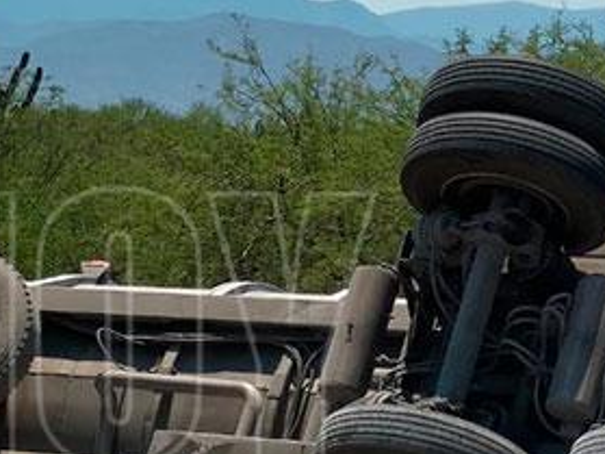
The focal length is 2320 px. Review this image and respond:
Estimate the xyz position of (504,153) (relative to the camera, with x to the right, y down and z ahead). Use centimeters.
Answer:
(82, -30, 964)

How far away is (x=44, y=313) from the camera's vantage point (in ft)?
37.8

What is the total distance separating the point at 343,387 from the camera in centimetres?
1006

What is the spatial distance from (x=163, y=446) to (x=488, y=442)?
1832 millimetres

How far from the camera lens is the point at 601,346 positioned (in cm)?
949

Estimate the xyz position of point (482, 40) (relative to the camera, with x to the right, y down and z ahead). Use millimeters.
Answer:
(1683, -1756, 22266)

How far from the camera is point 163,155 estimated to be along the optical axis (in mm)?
23696

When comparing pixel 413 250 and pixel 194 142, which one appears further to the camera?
pixel 194 142

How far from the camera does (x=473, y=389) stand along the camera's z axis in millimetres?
9946

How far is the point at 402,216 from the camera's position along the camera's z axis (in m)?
17.5

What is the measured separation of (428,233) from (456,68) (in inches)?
28.0

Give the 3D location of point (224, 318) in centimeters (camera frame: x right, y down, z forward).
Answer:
(-38, 44, 1125)

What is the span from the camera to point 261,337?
11232mm

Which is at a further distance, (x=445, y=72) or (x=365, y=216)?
(x=365, y=216)

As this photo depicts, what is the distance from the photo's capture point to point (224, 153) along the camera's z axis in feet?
64.6

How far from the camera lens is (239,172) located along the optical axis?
19.2 metres

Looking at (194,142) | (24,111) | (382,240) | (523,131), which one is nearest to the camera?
(523,131)

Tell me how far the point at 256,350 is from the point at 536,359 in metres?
1.78

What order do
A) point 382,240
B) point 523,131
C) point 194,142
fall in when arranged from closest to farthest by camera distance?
point 523,131 < point 382,240 < point 194,142

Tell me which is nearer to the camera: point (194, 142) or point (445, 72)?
point (445, 72)

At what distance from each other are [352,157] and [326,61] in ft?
8.27

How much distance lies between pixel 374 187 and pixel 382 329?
782 cm

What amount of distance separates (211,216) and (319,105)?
4.50 ft
